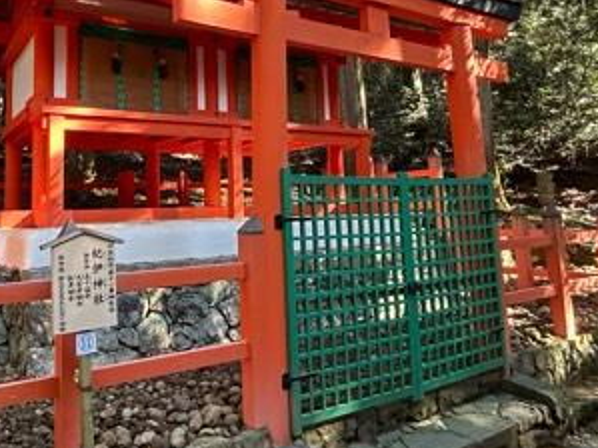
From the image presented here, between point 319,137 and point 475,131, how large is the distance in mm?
2779

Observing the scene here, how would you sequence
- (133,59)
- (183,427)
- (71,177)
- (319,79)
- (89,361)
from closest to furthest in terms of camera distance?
(89,361) < (183,427) < (133,59) < (319,79) < (71,177)

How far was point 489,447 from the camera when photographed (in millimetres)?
4681

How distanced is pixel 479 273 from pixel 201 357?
9.44 ft

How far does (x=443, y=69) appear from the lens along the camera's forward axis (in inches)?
210

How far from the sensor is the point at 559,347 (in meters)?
6.28

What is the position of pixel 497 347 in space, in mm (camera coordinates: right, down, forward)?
(1643, 1021, 5551)

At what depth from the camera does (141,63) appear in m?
6.15

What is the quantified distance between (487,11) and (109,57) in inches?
150

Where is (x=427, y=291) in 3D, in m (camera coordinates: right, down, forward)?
(0.95, 0.49, 4.90)

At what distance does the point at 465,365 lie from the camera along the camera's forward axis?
17.2 ft

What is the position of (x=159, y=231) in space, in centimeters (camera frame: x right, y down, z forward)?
(-146, 6, 579)

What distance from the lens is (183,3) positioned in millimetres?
3391

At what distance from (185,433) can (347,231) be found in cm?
178

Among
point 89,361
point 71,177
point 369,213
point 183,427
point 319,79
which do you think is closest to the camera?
point 89,361

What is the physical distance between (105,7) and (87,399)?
439cm

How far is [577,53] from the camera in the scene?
12.7 meters

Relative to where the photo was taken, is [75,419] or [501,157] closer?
[75,419]

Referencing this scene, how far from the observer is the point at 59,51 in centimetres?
542

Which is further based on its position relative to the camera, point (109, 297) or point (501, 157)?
point (501, 157)

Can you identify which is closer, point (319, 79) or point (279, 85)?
point (279, 85)

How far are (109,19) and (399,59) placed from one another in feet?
10.1

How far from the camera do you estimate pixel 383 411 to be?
4.58 m
